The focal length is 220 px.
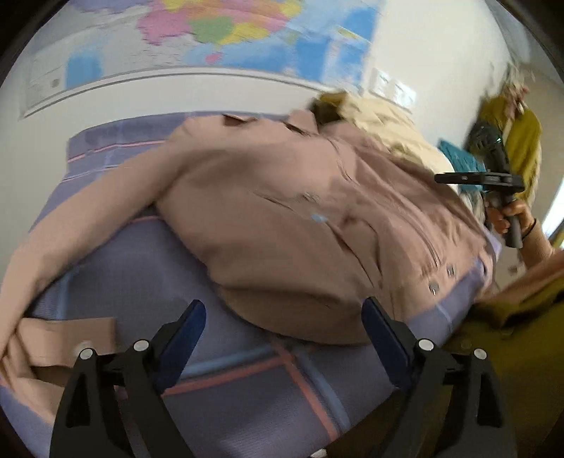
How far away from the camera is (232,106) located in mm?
412

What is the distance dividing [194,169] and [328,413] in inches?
8.91

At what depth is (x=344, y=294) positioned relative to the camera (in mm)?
115

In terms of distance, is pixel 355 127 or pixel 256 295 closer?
pixel 256 295

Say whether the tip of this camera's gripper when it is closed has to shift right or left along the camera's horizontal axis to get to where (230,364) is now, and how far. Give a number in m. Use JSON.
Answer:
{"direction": "left", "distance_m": 0.030}

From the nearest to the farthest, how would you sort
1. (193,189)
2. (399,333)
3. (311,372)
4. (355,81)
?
(399,333)
(311,372)
(193,189)
(355,81)

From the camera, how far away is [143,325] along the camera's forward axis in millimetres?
105

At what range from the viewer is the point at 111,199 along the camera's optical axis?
0.141 metres

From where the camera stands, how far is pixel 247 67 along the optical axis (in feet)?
1.180

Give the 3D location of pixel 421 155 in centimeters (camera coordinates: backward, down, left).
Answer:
(-43.1, -21.4, -34.6)

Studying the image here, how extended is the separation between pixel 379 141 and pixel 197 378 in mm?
524

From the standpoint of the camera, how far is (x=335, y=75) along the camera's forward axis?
436mm

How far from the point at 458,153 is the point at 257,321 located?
107.9cm

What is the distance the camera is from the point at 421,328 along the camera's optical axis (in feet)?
0.483

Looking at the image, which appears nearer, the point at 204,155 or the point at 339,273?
the point at 339,273

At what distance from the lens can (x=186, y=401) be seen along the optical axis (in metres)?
0.082

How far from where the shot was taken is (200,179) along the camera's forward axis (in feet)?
0.602

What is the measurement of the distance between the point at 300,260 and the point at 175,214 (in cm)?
11.4

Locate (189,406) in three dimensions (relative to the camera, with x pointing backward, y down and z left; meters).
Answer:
(-0.081, 0.088, 0.050)

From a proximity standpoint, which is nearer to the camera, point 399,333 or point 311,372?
point 399,333

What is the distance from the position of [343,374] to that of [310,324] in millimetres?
41

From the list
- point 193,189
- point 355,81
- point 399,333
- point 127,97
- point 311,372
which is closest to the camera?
point 399,333

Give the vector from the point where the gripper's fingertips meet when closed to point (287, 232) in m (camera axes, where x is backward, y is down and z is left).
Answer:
(-0.009, -0.040, -0.003)

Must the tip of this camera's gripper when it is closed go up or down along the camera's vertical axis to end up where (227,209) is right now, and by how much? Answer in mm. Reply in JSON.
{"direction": "up", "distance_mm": 58}

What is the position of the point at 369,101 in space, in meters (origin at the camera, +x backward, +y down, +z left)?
(-0.493, -0.401, -0.248)

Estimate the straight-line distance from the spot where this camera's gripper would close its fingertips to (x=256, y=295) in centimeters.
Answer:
1.7

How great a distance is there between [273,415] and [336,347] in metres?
0.061
